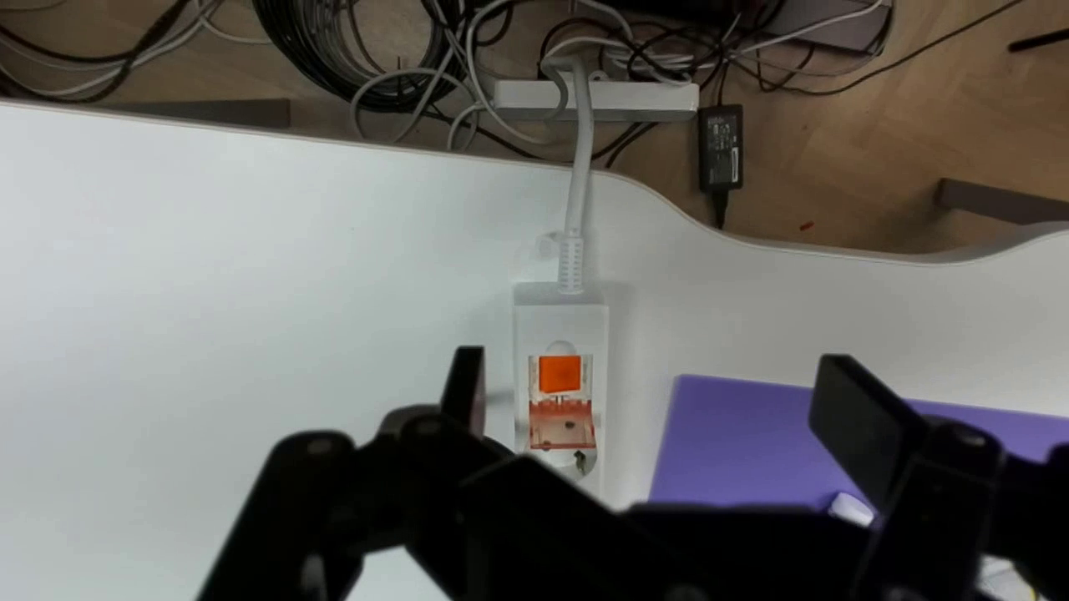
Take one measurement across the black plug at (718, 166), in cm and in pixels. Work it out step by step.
True span ≈ 7.1 cm
Opposite edges: (699, 166), (742, 166)
Apparent span = 742 − 699 = 43 px
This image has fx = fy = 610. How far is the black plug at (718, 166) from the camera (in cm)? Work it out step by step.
Depth = focal length × true span ÷ apparent span = 610 × 7.1 ÷ 43 = 100.7 cm
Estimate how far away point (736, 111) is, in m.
1.004
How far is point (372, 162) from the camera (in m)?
0.316
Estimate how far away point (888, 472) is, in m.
0.128
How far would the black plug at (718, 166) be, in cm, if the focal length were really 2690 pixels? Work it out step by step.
Depth = focal length × true span ÷ apparent span = 2690 × 7.1 ÷ 43 = 444.2 cm
